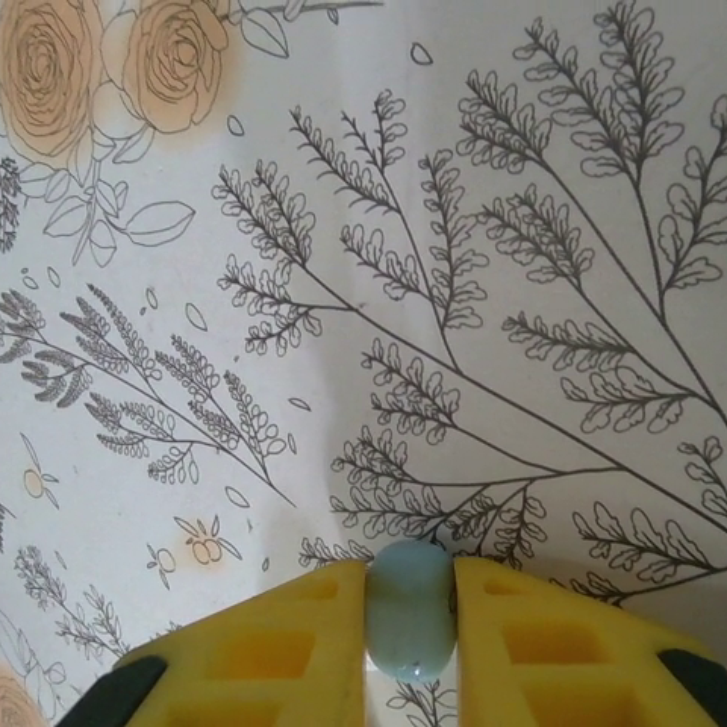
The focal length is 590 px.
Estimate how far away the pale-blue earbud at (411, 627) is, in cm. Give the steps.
Real span: about 2.2 cm
Endpoints: (411, 539), (411, 683)
Span in the image = 683 - 539 = 144 px
Distance from the camera = focal length * real span / span in the image = 590 * 2.2 / 144 = 9.0 cm
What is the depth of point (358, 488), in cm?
10.4
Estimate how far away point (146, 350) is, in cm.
12.6
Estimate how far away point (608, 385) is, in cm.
8.0
